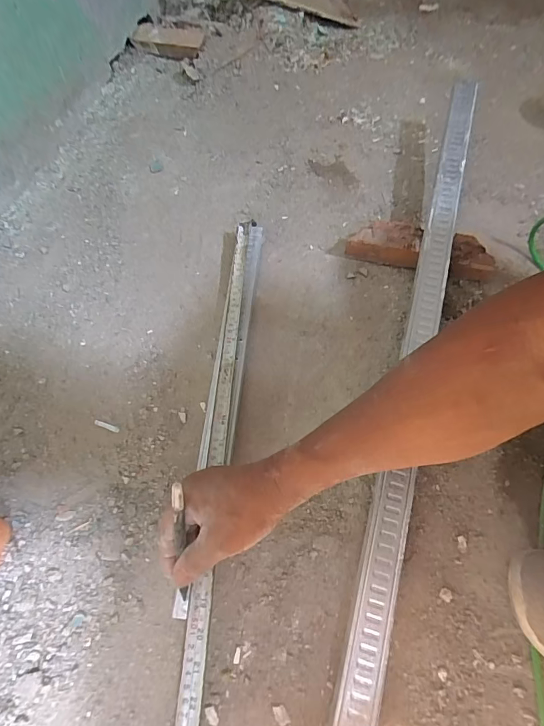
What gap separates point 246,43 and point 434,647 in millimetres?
1014

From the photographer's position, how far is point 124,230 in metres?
0.640

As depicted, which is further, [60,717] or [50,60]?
[50,60]

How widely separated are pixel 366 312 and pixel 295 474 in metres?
0.301

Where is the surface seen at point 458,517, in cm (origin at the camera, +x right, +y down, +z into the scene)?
(19.7, 16.3, 43.4)

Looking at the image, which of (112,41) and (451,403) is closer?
(451,403)

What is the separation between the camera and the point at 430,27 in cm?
90.8

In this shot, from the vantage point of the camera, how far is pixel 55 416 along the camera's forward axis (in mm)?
488

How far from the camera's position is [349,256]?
599 millimetres

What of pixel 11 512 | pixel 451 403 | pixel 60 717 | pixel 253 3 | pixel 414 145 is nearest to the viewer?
pixel 451 403

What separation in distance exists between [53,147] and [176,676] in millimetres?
788

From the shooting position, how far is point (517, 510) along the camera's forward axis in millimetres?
436

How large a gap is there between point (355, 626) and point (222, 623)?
0.127 m

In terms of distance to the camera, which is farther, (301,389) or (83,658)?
(301,389)

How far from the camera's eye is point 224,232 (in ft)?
2.090

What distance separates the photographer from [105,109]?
0.787 meters

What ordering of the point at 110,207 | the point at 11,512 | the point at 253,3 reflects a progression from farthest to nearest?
1. the point at 253,3
2. the point at 110,207
3. the point at 11,512

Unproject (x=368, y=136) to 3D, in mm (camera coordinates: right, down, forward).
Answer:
(174, -410, 743)

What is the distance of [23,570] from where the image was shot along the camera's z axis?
0.409 metres

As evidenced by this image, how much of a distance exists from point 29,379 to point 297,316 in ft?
1.150

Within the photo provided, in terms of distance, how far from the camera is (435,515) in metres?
0.436

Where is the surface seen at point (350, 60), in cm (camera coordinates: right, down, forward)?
(16.4, -63.2, 86.0)

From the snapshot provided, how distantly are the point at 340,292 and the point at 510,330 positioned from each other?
12.79 inches
